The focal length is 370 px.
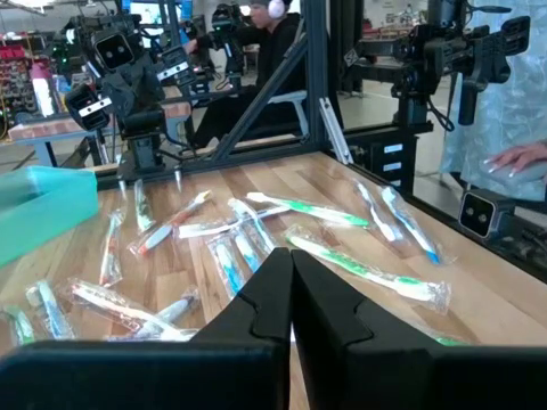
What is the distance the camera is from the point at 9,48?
3827mm

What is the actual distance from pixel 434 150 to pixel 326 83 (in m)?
2.348

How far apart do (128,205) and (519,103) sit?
2.176 m

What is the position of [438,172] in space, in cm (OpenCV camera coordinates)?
(109.1, -21.5, 250.4)

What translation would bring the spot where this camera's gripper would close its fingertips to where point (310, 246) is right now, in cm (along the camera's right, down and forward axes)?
(3.9, 3.0, 34.0)

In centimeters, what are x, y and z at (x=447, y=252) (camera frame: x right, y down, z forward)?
(19.3, 5.3, 41.9)

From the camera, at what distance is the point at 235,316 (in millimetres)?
66

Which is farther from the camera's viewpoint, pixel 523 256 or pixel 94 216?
pixel 94 216

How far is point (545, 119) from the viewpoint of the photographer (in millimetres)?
1971

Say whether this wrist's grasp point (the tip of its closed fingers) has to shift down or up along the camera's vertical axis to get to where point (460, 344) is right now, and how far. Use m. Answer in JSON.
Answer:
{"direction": "down", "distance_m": 0.091}

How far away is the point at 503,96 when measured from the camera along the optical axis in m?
2.084

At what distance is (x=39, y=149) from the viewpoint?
1.622m

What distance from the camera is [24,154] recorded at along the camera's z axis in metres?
4.028

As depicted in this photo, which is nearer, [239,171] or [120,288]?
[120,288]

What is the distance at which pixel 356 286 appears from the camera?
14.69 inches

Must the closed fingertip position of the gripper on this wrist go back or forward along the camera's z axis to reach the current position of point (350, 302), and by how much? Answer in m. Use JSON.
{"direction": "back", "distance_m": 0.037}

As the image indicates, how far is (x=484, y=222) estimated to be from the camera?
41.9 cm

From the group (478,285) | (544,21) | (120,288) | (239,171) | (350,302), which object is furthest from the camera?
(544,21)

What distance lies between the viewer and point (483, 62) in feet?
2.311

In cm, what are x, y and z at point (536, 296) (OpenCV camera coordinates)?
(23.7, 8.3, 34.2)

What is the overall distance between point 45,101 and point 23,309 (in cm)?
174.7

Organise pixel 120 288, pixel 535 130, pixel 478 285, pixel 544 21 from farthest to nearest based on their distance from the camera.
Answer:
pixel 535 130 > pixel 544 21 > pixel 120 288 > pixel 478 285

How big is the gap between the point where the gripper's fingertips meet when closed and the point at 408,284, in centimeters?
27.8

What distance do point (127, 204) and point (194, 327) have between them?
1.177ft

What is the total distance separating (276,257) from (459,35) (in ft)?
2.679

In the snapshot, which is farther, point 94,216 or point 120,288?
point 94,216

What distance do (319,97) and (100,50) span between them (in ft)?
1.390
